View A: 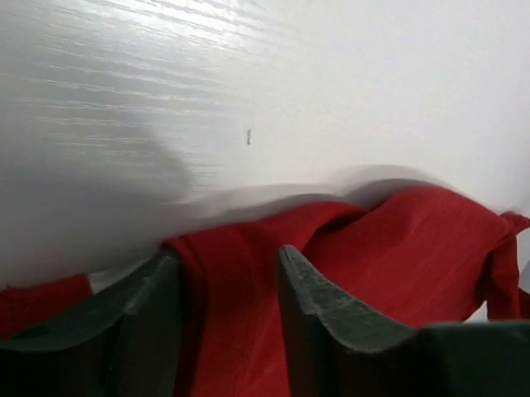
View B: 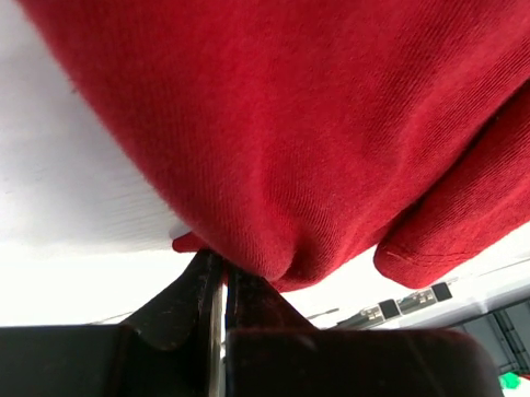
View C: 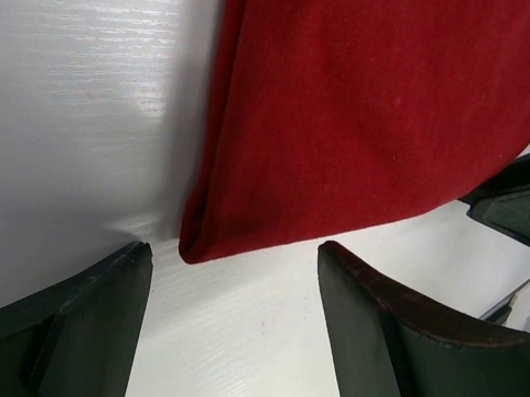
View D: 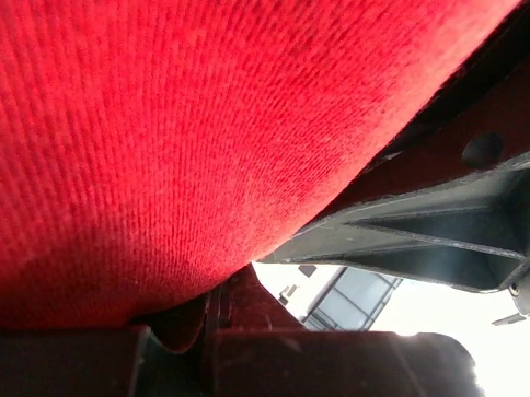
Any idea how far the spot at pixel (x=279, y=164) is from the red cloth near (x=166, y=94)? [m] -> Roughly 0.023 meters.
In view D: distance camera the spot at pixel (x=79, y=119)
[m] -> Around 0.050 meters.
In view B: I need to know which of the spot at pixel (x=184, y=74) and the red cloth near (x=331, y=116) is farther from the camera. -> The farther one is the red cloth near (x=331, y=116).
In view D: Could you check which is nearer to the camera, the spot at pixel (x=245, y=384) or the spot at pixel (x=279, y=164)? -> The spot at pixel (x=245, y=384) is in front.
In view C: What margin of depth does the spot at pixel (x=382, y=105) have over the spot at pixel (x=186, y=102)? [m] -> The spot at pixel (x=382, y=105) is 0.031 meters farther back.
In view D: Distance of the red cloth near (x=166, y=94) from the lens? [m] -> About 0.054 meters from the camera.
